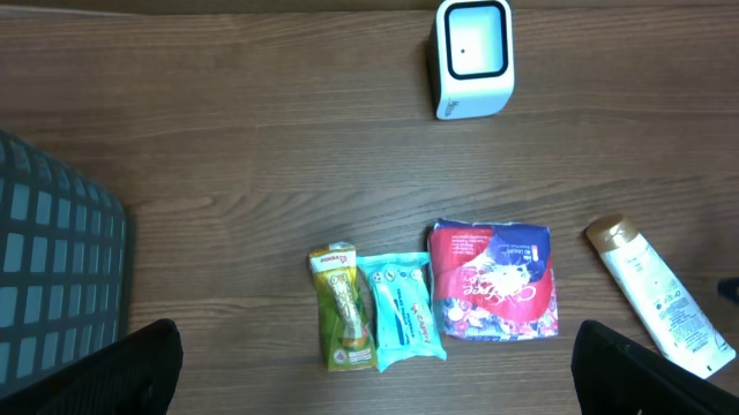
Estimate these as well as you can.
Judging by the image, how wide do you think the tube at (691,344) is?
Something like 5.7 centimeters.
